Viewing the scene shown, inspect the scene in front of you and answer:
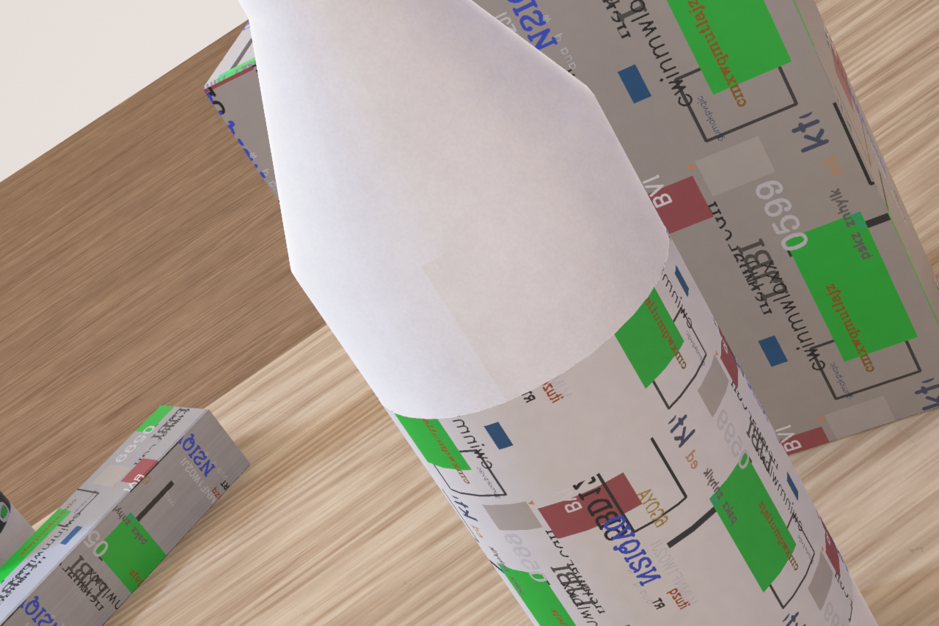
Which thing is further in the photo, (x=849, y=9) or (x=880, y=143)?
(x=849, y=9)

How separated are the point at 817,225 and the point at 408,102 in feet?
0.634

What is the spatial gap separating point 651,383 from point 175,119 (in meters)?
3.870

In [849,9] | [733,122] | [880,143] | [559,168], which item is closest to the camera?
[559,168]

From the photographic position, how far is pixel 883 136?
0.620 meters

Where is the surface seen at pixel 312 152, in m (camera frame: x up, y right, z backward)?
(0.032, -0.031, -0.284)

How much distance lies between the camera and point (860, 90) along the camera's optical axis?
665mm

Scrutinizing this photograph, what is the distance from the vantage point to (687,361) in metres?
0.308

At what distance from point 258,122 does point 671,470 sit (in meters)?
0.191

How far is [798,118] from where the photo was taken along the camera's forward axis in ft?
1.351

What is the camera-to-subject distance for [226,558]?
2.015 feet

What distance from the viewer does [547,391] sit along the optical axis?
0.964 feet

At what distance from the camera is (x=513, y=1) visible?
0.404m

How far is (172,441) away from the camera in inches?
25.47

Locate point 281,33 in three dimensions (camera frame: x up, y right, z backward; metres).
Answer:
(0.055, -0.037, -0.280)

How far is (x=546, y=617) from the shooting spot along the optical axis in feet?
1.108

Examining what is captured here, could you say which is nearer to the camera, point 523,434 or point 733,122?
point 523,434

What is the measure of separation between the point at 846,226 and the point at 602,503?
0.162 meters

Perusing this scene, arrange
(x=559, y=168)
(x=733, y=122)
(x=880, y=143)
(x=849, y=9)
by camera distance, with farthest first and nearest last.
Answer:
(x=849, y=9), (x=880, y=143), (x=733, y=122), (x=559, y=168)

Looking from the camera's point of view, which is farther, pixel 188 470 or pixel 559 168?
pixel 188 470

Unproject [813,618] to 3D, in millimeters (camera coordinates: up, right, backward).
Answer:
(-73, 82, -339)

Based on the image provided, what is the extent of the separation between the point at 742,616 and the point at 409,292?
11.3cm

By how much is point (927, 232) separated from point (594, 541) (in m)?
0.286
